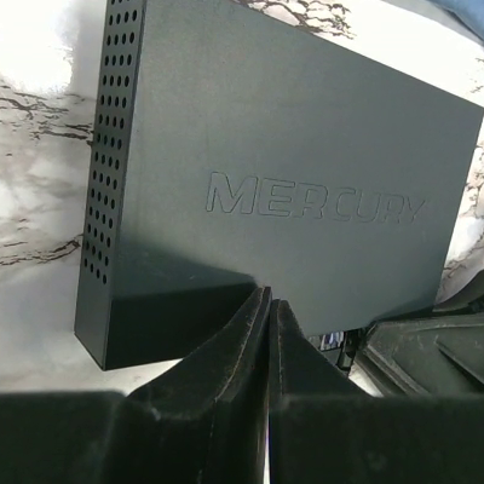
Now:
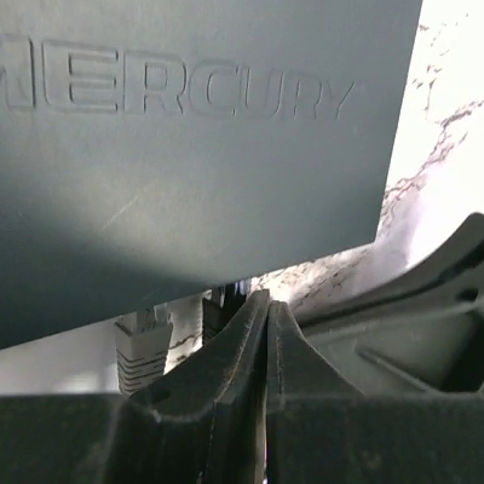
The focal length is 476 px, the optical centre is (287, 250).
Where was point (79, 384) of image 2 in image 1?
hidden
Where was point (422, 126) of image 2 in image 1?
[472, 220]
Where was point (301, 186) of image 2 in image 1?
[384, 266]
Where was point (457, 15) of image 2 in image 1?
out of view
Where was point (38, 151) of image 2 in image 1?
[248, 237]
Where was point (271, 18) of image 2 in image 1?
[378, 160]
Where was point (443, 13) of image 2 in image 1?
out of view
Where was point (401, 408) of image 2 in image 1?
on the gripper
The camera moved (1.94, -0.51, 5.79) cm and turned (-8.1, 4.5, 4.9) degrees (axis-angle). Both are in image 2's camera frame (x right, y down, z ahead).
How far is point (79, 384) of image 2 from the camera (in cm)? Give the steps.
In image 1: hidden, so can't triangulate
Depth ≈ 13.3 cm
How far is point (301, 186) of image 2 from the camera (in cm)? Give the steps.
In image 1: (384, 266)
Lens distortion: small
Corrected for the turn = (384, 266) rotated by (8.1, -4.5, -4.9) degrees = (344, 192)
Disparity in x = 344 - 301 = 43 px
Pixels from centre = 344 - 287 = 57 px
Depth = (focal length * move right - pixels from centre * move ahead) / disparity = (476 * 1.94 - 57 * 5.79) / 43 = (923.44 - 330.03) / 43 = 593.41 / 43 = 13.8 cm
